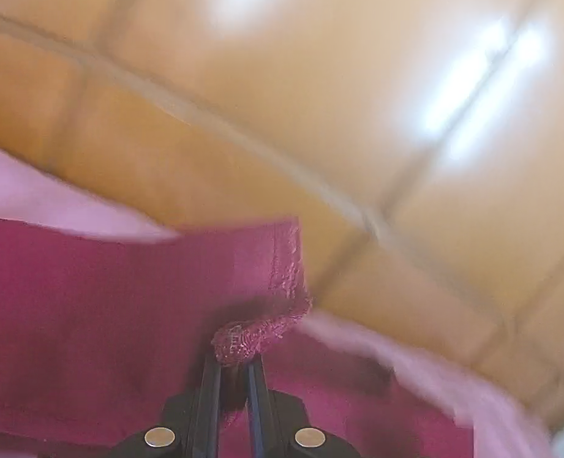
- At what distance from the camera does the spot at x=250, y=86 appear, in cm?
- 40.5cm
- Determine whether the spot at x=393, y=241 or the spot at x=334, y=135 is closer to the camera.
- The spot at x=334, y=135
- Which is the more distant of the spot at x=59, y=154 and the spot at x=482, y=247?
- The spot at x=482, y=247
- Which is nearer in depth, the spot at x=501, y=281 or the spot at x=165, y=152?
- The spot at x=165, y=152
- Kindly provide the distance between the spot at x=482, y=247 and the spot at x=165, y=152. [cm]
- 48.3cm
